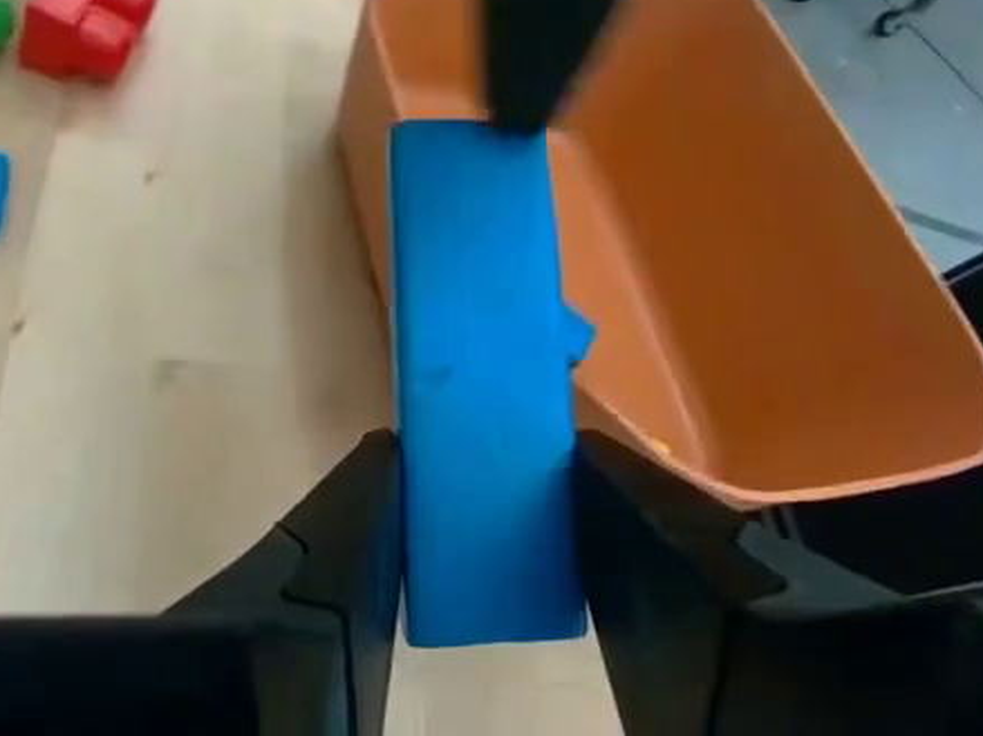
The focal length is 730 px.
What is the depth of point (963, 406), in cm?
24.4
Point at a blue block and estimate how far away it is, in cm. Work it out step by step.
Location: (484, 334)
Edges: (478, 124), (494, 640)
Apparent span = sqrt((494 - 478)**2 + (640 - 124)**2) = 516 px
Physical span ~ 7.3 cm
Distance from the camera = focal length * physical span / apparent span = 730 * 7.3 / 516 = 10.3 cm
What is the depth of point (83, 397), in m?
0.241
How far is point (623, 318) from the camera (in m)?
0.364
